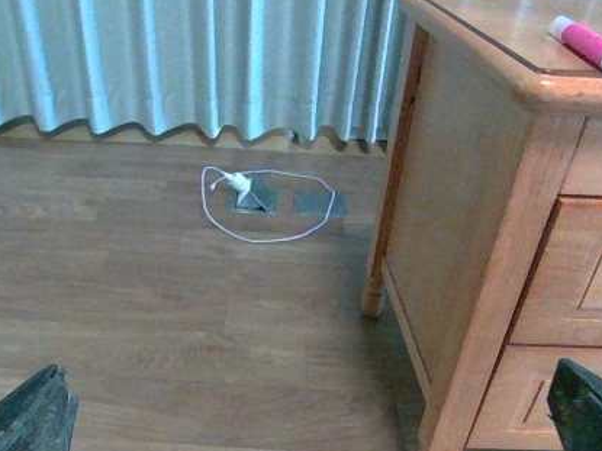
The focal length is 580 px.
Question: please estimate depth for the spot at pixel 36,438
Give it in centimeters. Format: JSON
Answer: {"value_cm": 7.9}

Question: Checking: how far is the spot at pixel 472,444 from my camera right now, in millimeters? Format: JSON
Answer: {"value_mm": 623}

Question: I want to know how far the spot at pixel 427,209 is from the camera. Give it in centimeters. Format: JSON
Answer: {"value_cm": 70.4}

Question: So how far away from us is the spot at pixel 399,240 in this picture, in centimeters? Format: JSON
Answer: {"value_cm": 85.0}

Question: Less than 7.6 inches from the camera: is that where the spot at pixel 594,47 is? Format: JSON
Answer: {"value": false}

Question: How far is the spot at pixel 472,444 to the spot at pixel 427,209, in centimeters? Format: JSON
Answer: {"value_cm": 26.9}

